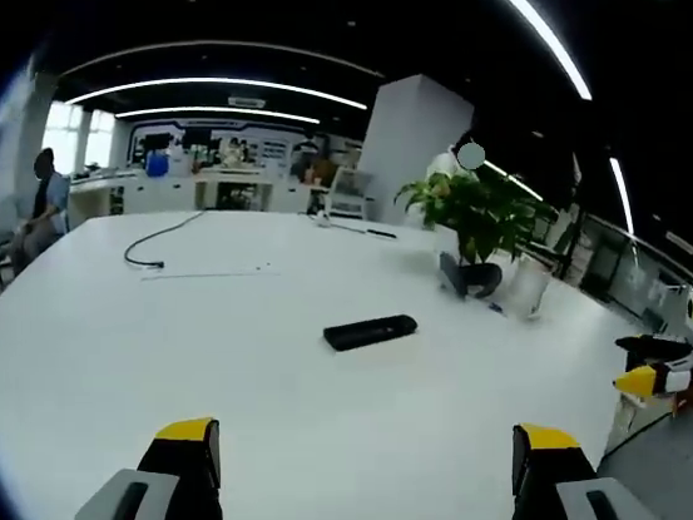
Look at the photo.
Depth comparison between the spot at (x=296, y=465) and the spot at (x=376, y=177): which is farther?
The spot at (x=376, y=177), it's more distant.
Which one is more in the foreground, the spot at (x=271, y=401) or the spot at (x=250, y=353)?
The spot at (x=271, y=401) sits closer.
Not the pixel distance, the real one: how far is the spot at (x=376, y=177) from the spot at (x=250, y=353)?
Best guess: 3.068 m.
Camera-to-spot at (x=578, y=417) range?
Depth: 0.219 m.
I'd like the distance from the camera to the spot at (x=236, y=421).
It's about 0.192 m away.
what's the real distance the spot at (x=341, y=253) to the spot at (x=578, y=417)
Around 0.628 m, point to point.
